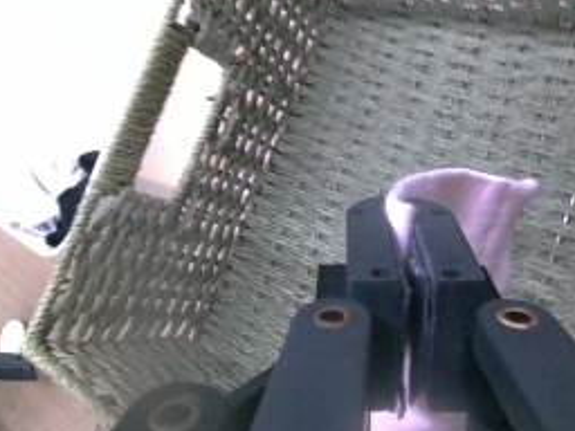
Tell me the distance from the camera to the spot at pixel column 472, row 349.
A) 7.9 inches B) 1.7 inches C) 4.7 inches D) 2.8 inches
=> D
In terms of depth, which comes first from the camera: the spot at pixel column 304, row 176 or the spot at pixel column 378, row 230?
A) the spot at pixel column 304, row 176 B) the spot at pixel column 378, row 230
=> B
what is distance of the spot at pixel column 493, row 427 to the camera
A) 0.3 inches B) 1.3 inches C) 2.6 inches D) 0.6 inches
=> C
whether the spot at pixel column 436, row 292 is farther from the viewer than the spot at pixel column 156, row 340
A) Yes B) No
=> B
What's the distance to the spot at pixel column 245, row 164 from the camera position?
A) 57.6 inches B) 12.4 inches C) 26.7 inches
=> B
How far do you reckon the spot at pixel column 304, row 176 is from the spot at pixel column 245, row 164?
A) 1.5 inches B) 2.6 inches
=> A
